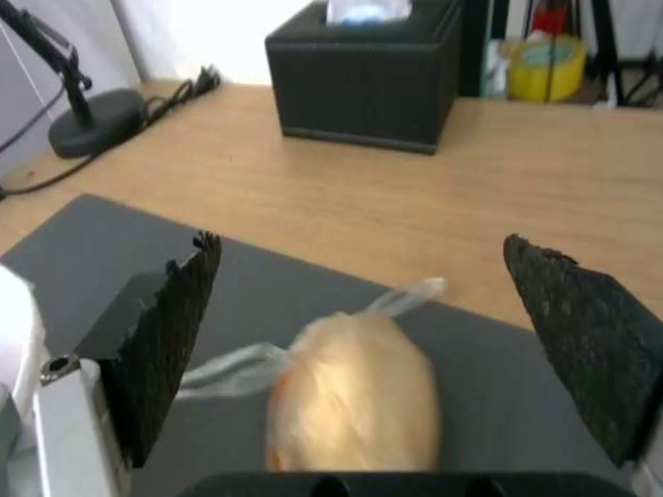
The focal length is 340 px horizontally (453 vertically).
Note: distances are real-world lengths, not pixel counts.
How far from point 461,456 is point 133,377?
0.164 metres

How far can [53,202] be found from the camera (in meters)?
0.420

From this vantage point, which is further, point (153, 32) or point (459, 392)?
point (153, 32)

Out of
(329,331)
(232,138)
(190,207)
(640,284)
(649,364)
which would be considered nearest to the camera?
(649,364)

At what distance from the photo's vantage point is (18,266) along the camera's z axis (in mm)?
344

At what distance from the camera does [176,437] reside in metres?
0.211

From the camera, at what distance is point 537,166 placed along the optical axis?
319 mm

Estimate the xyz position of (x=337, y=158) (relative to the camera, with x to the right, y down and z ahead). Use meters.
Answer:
(0.006, -0.074, 0.380)

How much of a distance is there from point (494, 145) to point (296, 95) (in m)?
0.230

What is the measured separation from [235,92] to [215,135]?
0.116 metres

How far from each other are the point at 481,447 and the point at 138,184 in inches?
16.30

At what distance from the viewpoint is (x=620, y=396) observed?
76 millimetres

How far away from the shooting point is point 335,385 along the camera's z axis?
0.156 meters

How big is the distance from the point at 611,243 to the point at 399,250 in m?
0.156

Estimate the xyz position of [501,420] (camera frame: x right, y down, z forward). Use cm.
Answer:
(9.4, 7.1, 18.6)

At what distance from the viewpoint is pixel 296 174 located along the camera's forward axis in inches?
14.72

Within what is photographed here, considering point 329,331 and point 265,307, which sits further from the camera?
point 265,307

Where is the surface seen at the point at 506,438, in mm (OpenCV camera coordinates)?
(93, 76, 181)

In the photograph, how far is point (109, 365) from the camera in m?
0.071

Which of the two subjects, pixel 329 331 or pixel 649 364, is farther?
pixel 329 331

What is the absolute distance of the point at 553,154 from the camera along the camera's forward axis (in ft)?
1.068

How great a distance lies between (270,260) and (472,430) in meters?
0.181

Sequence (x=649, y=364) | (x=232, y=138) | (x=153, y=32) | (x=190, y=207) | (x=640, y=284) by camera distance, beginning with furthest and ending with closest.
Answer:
(x=153, y=32) → (x=232, y=138) → (x=190, y=207) → (x=640, y=284) → (x=649, y=364)
